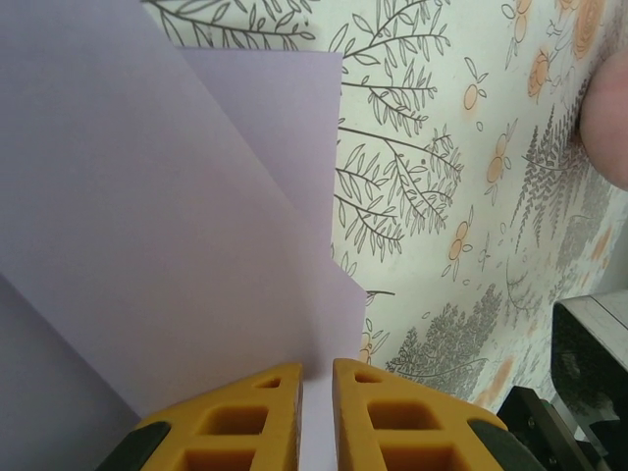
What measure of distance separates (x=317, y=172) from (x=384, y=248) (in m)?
0.041

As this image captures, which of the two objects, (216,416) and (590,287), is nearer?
(216,416)

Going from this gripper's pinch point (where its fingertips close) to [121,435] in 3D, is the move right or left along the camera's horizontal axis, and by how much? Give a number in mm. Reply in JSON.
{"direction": "left", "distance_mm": 38}

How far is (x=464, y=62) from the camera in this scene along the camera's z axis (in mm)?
117

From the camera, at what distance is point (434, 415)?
0.216ft

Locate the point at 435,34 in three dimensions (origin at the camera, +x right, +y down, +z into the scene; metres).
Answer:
(0.034, -0.054, 0.103)

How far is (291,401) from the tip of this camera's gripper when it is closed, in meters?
0.023

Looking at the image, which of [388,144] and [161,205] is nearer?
[161,205]

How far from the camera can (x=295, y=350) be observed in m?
0.090

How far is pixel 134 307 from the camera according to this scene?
0.212 ft

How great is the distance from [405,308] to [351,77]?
0.281ft

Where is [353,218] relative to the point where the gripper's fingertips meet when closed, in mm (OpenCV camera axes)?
(10, -39, 9)

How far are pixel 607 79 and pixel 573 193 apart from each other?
0.089 metres

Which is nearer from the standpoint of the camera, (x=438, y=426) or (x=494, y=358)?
(x=438, y=426)

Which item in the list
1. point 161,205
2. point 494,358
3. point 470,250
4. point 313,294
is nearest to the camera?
point 161,205

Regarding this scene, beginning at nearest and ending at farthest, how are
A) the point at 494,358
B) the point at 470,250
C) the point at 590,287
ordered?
the point at 470,250 → the point at 494,358 → the point at 590,287

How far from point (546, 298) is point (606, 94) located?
0.173 meters

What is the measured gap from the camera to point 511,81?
0.144 m

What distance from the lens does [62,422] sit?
6.5 cm

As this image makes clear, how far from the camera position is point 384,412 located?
71 mm

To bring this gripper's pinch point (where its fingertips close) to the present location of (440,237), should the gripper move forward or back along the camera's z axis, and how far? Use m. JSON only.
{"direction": "forward", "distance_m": 0.048}

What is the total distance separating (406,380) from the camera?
78 millimetres

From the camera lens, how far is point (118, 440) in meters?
0.073

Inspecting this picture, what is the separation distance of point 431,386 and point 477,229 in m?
0.079

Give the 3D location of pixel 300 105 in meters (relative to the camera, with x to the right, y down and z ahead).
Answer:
(-0.002, -0.026, 0.077)

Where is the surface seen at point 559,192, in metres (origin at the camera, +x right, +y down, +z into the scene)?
(0.157, -0.027, 0.240)
